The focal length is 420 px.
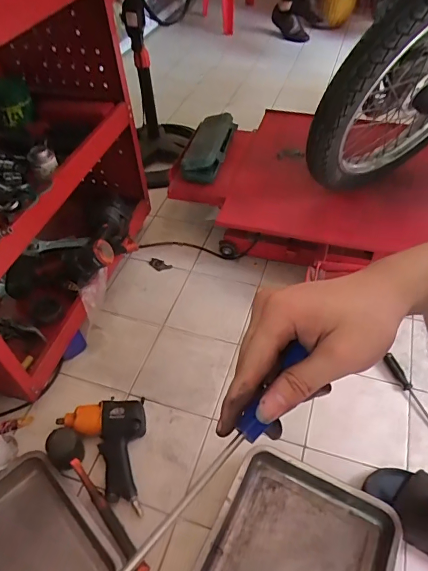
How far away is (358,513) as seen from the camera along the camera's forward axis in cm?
78.1

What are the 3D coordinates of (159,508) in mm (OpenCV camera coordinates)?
(-105, 431, 820)

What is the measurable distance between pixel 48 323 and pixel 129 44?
0.94 m

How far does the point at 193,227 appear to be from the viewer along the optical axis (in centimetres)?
138.1

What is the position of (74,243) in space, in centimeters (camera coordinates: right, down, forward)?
(-39.5, -11.9, 119.7)

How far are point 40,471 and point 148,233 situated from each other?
793mm

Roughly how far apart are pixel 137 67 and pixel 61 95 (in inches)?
16.45

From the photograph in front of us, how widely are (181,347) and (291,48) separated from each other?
2120mm

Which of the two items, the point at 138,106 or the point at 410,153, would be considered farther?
the point at 138,106

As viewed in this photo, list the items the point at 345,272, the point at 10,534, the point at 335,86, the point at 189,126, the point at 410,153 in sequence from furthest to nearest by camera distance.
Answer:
the point at 189,126 > the point at 410,153 > the point at 345,272 > the point at 10,534 > the point at 335,86

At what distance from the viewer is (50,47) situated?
1.02 meters

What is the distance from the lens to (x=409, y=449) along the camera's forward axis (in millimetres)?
861

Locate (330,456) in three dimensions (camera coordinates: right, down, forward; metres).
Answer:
(0.234, 0.344, 0.851)

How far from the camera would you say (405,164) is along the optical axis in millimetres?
1131

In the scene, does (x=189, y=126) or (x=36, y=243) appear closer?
(x=36, y=243)

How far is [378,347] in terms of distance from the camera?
10.41 inches

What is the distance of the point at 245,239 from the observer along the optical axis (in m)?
1.21

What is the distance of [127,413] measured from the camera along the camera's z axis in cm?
88.0

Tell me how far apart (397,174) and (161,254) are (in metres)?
0.70

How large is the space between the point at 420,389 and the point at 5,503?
0.93 metres

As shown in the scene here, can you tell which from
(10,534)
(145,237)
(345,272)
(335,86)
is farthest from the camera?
(145,237)

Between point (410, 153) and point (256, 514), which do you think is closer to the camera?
point (256, 514)

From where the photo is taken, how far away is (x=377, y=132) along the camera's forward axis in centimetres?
104.0
